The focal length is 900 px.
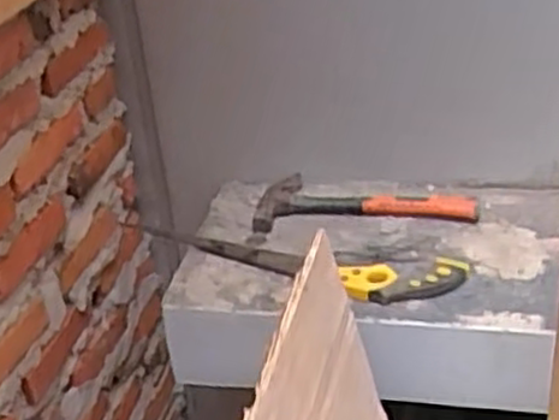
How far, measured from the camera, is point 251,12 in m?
1.237

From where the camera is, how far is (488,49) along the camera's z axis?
3.450 feet

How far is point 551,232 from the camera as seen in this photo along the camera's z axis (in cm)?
120.4

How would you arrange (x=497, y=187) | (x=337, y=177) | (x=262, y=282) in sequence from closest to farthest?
(x=262, y=282) < (x=497, y=187) < (x=337, y=177)

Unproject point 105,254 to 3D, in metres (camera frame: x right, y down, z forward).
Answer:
(-0.258, 0.066, 1.335)

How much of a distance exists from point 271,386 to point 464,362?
46.9 centimetres

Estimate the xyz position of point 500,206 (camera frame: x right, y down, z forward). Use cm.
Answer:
(32.0, -0.5, 129.6)

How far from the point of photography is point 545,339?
103.8 cm

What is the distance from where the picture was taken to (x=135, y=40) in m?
1.412

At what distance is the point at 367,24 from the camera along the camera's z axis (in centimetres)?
108.4

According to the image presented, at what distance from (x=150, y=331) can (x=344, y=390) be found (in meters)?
0.733

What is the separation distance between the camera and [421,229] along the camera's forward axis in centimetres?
124.4

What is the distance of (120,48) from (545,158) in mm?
647

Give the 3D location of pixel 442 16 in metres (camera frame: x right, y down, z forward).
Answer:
(0.186, -0.220, 1.021)

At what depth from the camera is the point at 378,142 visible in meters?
1.322

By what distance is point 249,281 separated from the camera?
1185 mm

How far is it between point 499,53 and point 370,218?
31.4 cm

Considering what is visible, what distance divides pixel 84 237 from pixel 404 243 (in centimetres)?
45.1

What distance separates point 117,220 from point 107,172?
0.244 ft

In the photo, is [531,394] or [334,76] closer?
[531,394]

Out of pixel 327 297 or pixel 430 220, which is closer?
pixel 327 297

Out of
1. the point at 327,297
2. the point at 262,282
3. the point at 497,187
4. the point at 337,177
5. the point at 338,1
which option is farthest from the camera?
the point at 337,177
